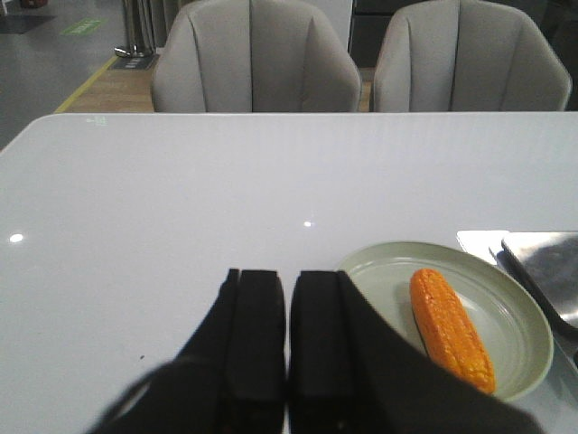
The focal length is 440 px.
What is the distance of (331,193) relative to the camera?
631 millimetres

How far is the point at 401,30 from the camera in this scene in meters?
1.105

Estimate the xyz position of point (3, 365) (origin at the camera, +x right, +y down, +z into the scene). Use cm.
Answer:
(-24.6, 14.5, 38.2)

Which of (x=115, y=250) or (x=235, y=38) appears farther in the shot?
(x=235, y=38)

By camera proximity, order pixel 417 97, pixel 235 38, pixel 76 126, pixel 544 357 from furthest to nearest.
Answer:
pixel 417 97, pixel 235 38, pixel 76 126, pixel 544 357

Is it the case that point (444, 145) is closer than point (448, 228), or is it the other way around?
point (448, 228)

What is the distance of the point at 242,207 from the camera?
0.596 metres

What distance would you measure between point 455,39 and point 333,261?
0.893 meters

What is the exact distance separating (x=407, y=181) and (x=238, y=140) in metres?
0.297

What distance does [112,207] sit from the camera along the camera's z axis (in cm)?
59.0

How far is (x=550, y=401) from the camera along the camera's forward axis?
36.0 cm

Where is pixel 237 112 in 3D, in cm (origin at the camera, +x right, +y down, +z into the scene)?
(-13.5, -21.6, 113.8)

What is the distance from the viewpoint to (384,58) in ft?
3.561

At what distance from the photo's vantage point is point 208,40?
1.060 m

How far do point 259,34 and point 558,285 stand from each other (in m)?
0.899

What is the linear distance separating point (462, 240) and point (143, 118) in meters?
0.609

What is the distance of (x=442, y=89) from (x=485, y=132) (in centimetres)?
40.3

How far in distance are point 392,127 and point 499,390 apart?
0.559m

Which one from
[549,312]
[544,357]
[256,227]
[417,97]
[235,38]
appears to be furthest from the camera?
[417,97]

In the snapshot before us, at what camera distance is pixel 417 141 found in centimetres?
78.3

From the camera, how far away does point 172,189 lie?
0.633m

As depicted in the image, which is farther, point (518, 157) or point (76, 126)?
point (76, 126)

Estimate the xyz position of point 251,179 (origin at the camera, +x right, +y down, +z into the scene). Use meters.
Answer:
(-0.057, -0.026, 0.659)
